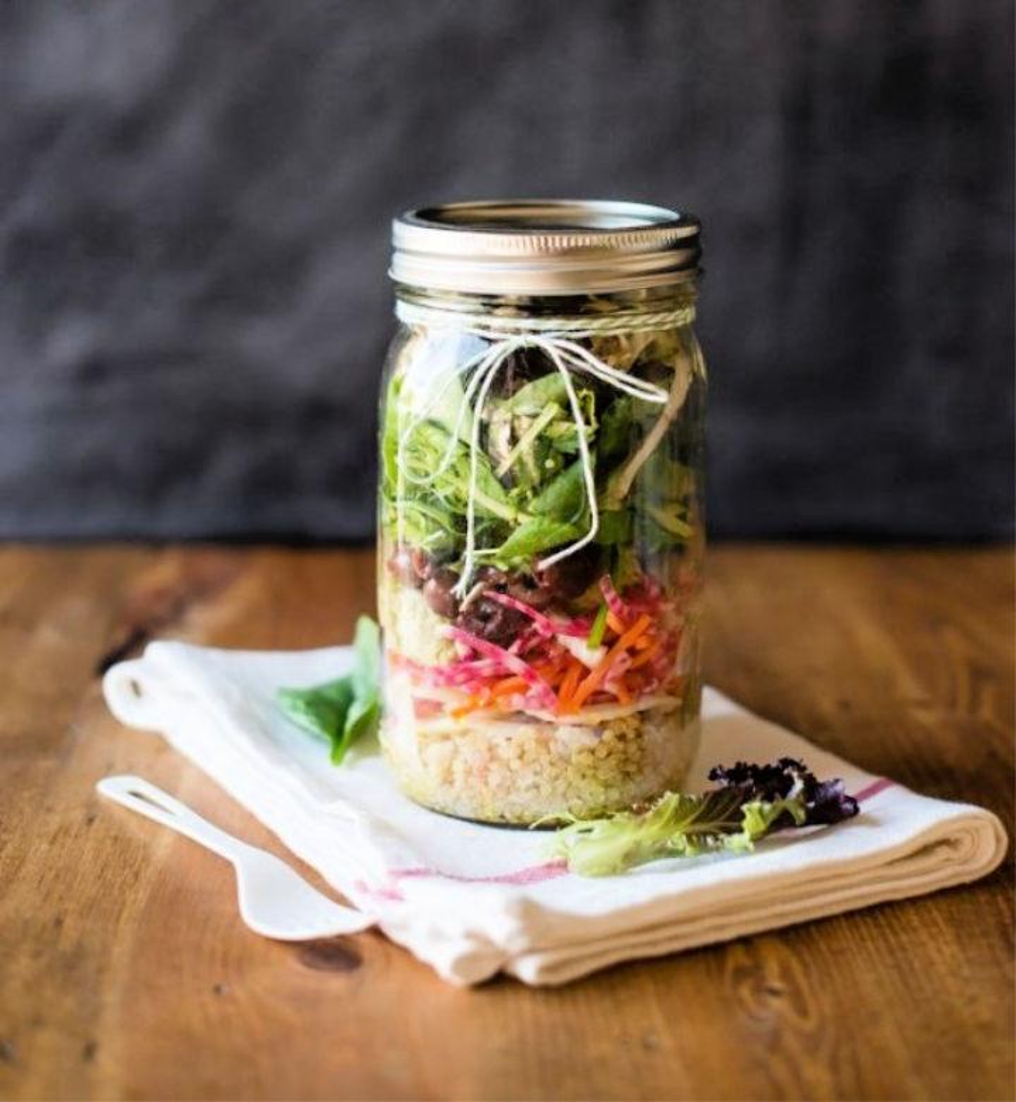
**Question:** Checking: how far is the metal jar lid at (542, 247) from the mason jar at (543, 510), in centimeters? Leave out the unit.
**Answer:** 7.3

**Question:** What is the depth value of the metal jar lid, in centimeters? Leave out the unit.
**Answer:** 77.5

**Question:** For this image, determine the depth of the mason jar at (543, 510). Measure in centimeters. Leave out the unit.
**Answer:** 78.5

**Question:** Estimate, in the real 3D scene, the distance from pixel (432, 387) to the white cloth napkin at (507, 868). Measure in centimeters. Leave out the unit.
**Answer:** 13.8

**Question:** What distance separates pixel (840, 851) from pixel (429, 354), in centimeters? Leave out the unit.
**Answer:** 18.3

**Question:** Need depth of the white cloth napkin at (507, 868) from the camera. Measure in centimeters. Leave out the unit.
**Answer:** 78.6

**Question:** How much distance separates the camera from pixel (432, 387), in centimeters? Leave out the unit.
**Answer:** 80.1

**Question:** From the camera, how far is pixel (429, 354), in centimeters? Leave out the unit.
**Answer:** 80.8

